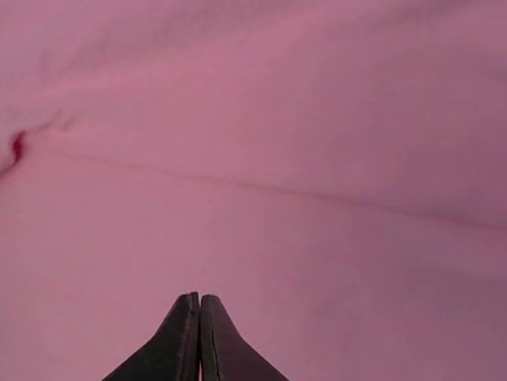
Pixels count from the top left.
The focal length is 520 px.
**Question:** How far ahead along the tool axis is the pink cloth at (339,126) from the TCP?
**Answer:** 3.1 in

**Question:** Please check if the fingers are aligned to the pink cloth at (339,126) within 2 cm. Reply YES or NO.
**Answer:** NO

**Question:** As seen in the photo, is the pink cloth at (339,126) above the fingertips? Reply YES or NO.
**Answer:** YES

